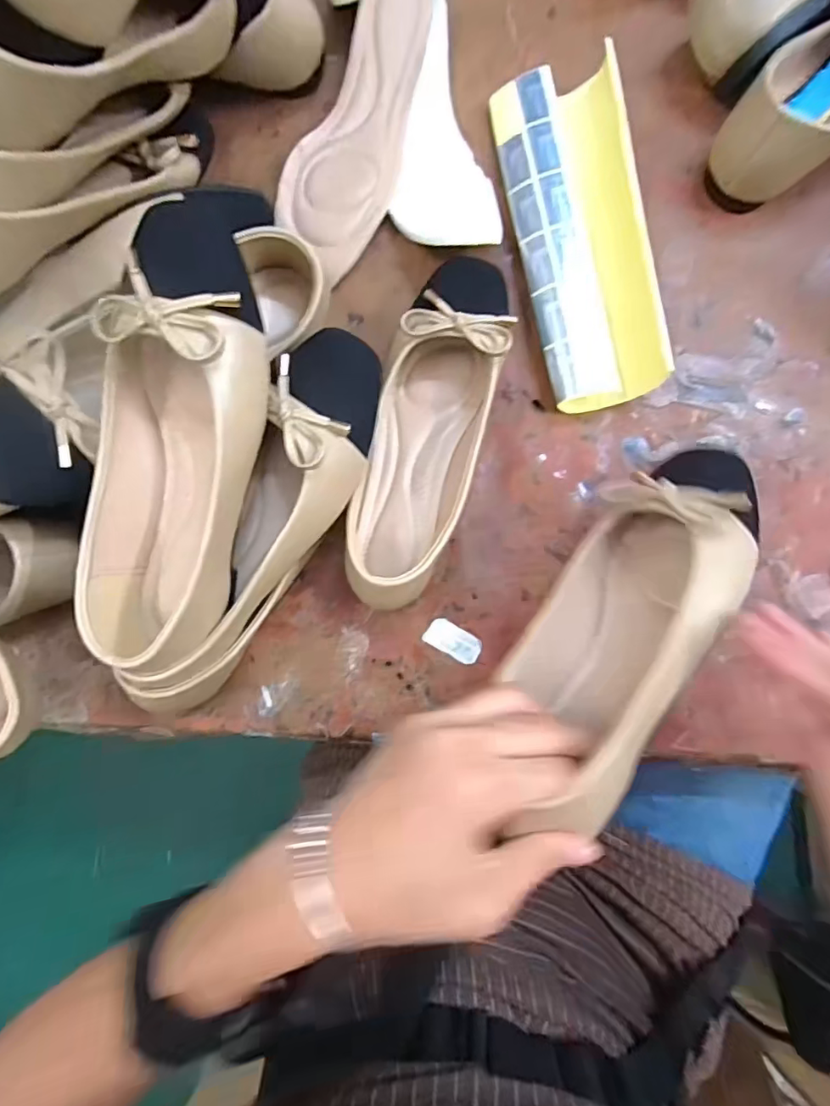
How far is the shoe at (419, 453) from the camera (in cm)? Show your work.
Edge pixels: (477, 257), (375, 608)
Real size parallel to the image plane ≈ 24.6 cm
Size in the image = √((477 - 375)² + (608 - 257)²) = 366 px
Focal length ≈ 530 px
Distance from the camera = focal length × real size / size in the image = 530 × 24.6 / 366 = 35.6 cm
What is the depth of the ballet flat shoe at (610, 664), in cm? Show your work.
Edge pixels: (732, 453), (506, 834)
Real size parallel to the image plane ≈ 23.3 cm
Size in the image = √((732 - 506)² + (834 - 453)²) = 443 px
Distance from the camera = focal length × real size / size in the image = 530 × 23.3 / 443 = 27.9 cm
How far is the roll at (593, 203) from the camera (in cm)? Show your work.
Edge pixels: (547, 66), (617, 406)
Real size parallel to the image plane ≈ 24.3 cm
Size in the image = √((617 - 547)² + (406 - 66)²) = 347 px
Distance from the camera = focal length × real size / size in the image = 530 × 24.3 / 347 = 37.1 cm
